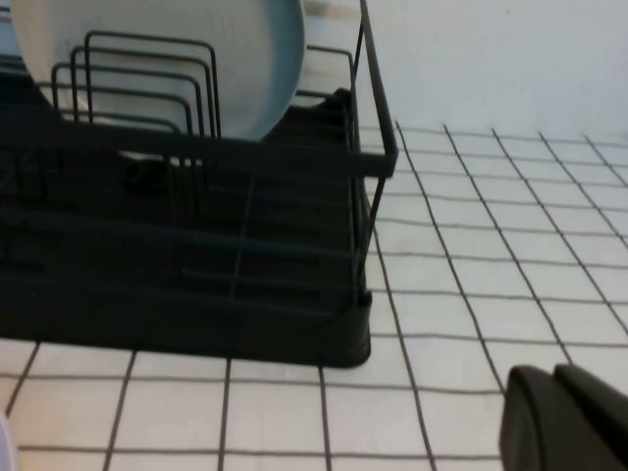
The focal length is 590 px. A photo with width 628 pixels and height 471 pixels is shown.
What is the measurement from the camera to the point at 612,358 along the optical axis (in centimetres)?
34.0

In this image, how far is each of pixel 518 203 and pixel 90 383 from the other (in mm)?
332

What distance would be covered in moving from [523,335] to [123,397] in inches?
8.74

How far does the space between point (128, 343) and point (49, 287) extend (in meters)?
0.051

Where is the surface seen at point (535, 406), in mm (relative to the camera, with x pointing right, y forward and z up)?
(36, 95, -26)

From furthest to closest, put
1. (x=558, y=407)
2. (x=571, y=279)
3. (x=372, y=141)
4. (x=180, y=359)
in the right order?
(x=372, y=141), (x=571, y=279), (x=180, y=359), (x=558, y=407)

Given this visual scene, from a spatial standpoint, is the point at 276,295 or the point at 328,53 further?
the point at 328,53

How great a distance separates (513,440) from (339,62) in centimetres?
46.3

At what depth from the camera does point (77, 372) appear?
0.937 feet

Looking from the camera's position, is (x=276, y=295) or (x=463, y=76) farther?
(x=463, y=76)

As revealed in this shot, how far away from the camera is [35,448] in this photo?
25.3 centimetres

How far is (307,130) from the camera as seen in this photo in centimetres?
49.5

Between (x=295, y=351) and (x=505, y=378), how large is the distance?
0.371ft

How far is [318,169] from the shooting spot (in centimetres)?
24.2

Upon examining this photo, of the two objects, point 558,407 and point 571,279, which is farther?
point 571,279

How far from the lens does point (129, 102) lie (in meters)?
0.424

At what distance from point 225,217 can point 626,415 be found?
31.9 centimetres

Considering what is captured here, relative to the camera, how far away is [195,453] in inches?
10.23

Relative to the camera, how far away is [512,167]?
1.645ft

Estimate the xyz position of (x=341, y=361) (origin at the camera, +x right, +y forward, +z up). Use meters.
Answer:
(0.019, 0.308, -0.062)

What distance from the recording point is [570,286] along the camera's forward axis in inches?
15.22

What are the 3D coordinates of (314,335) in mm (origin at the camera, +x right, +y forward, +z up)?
(4, 309, -48)

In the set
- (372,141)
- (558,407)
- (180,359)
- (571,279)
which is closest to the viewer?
(558,407)
